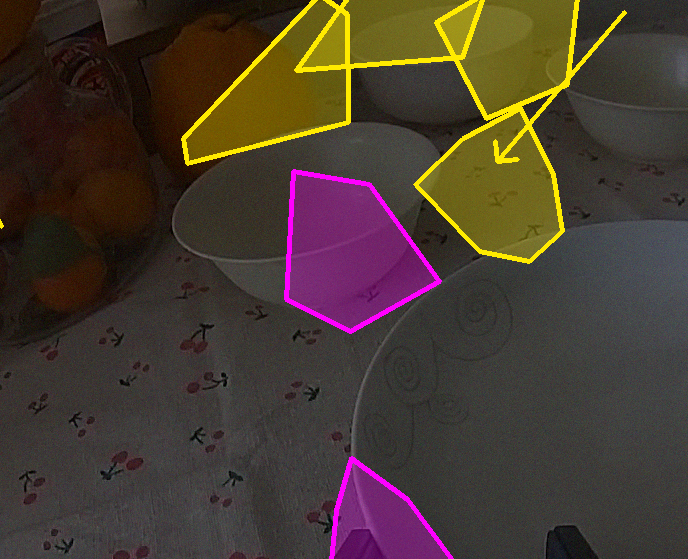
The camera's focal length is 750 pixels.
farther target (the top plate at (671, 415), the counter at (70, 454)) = counter
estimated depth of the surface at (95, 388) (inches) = 12
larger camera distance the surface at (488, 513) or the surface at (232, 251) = surface at (232, 251)
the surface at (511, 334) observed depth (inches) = 8
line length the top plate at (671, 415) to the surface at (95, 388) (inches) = 9
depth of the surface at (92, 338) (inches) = 13
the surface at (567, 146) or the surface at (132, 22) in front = surface at (567, 146)
